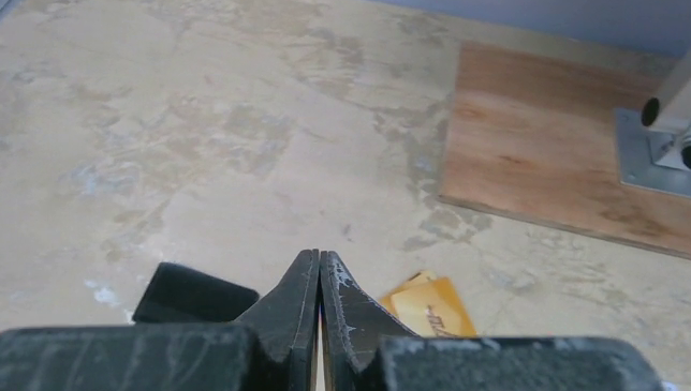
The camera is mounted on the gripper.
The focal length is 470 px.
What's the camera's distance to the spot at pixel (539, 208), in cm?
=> about 44.5 cm
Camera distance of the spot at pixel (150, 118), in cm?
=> about 48.4 cm
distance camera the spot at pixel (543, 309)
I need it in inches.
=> about 16.1 in
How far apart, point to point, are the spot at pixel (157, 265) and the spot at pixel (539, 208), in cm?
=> about 35.3 cm
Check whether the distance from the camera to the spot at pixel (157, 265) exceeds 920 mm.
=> no
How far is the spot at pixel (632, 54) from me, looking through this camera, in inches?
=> about 22.6 in
